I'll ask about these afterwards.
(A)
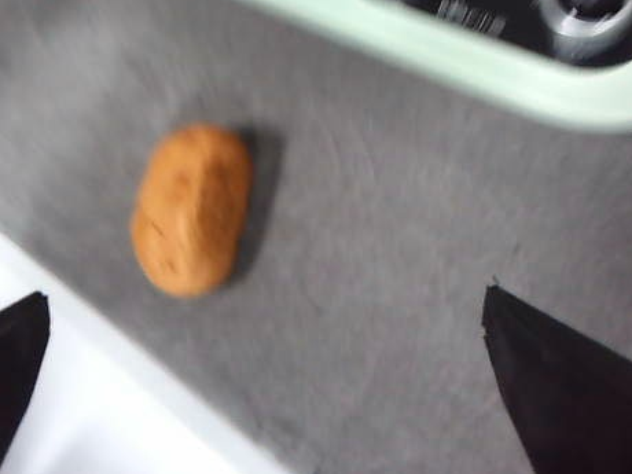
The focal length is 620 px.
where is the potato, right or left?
Left
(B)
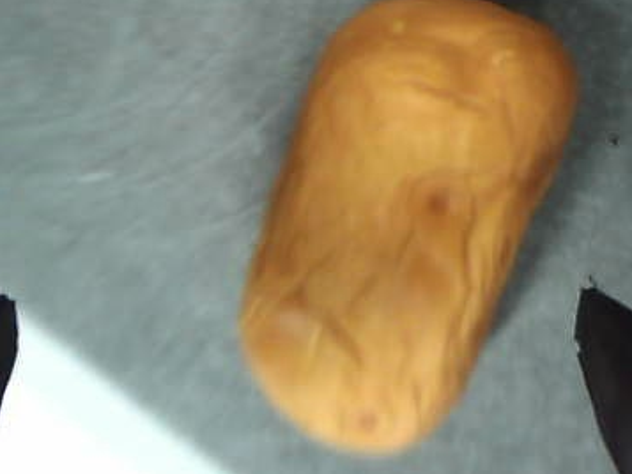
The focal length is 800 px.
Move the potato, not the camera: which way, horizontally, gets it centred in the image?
Left
